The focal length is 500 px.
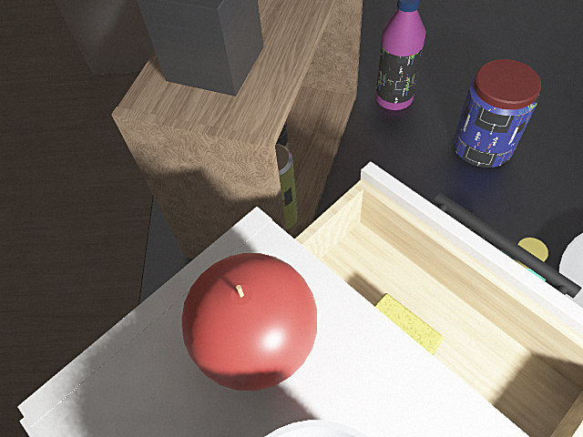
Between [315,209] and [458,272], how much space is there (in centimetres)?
33.2

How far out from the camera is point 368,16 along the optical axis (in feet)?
3.136

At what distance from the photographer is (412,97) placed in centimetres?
82.1

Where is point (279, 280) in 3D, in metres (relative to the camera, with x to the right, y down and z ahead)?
(-0.007, 0.035, 0.283)

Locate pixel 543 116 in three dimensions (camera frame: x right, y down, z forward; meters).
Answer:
(0.400, -0.163, 0.799)

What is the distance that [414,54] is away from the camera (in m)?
0.733

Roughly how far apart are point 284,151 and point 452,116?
1.132ft

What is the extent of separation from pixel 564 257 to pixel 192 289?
1.613 ft

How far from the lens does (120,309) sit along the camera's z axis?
1414mm

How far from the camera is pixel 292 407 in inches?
12.34

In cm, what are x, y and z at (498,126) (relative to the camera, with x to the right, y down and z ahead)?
(27.6, -12.3, 67.1)

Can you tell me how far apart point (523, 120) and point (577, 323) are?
1.280ft

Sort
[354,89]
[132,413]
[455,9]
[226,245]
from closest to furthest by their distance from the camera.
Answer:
[132,413] < [226,245] < [354,89] < [455,9]

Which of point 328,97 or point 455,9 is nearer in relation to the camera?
point 328,97

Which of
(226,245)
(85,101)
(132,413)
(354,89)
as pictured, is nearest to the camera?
(132,413)

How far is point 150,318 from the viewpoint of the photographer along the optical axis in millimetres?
351

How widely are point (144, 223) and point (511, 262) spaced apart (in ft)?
4.389

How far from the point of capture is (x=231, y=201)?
1.739 feet

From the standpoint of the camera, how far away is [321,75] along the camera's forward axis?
2.688 feet

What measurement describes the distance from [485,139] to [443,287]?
0.337m

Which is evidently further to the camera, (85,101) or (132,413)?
(85,101)

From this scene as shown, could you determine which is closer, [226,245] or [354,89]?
[226,245]

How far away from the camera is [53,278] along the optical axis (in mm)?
1480
